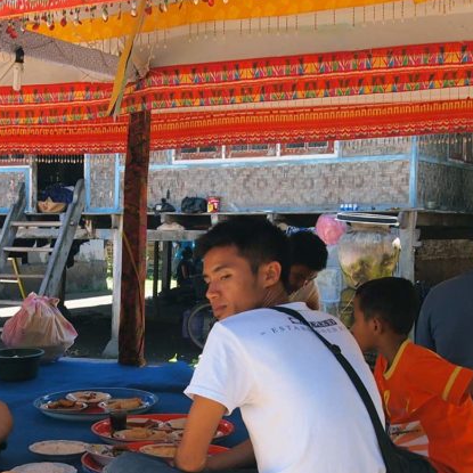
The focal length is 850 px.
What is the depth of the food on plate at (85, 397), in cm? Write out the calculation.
Opposite edges: (65, 396), (111, 396)
Actual size ≈ 26.1 cm
Size in pixels = 111 - 65 = 46 px
Depth = focal length · actual size / size in pixels = 850 · 26.1 / 46 = 482.3 cm
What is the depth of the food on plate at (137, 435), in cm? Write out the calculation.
Opposite edges: (112, 436), (168, 433)
Actual size ≈ 26.2 cm
Size in pixels = √((168 - 112)² + (436 - 433)²) = 56 px
Depth = focal length · actual size / size in pixels = 850 · 26.2 / 56 = 397.7 cm
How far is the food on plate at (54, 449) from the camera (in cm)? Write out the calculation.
Opposite edges: (28, 448), (86, 448)
Actual size ≈ 26.6 cm
Size in pixels = 86 - 28 = 58 px
Depth = focal length · actual size / size in pixels = 850 · 26.6 / 58 = 389.8 cm
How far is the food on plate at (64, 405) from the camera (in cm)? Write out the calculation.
Opposite edges: (41, 403), (88, 405)
Actual size ≈ 25.5 cm
Size in pixels = √((88 - 41)² + (405 - 403)²) = 47 px
Depth = focal length · actual size / size in pixels = 850 · 25.5 / 47 = 461.2 cm
